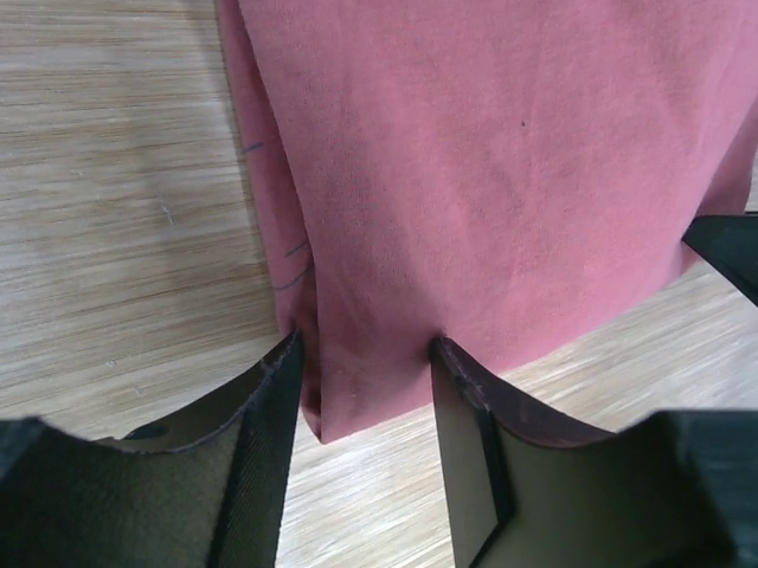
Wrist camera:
**Tell me which way, left or right, the TCP should go for the red cloth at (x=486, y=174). Use a full sentence.**
The red cloth is positioned to the gripper's right.

**What forward advance puts the fingertips level with the red cloth? Use a full sentence.**
Along where the gripper points, the separation between its tips and the red cloth is 1.6 inches.

